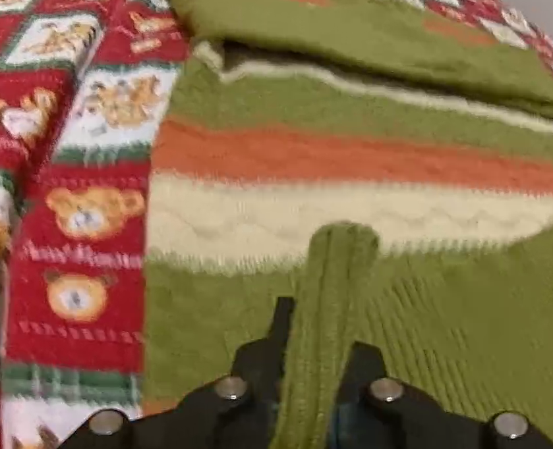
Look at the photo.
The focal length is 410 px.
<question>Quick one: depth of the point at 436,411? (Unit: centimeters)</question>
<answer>7.0 cm</answer>
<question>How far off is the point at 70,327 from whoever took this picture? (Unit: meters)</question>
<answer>0.122 m</answer>
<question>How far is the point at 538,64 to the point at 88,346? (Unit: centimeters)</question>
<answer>51.0 cm</answer>
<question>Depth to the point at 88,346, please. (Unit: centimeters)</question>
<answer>12.1 cm</answer>
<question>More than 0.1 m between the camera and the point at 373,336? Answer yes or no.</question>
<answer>Yes</answer>
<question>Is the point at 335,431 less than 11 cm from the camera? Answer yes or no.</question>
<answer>Yes</answer>
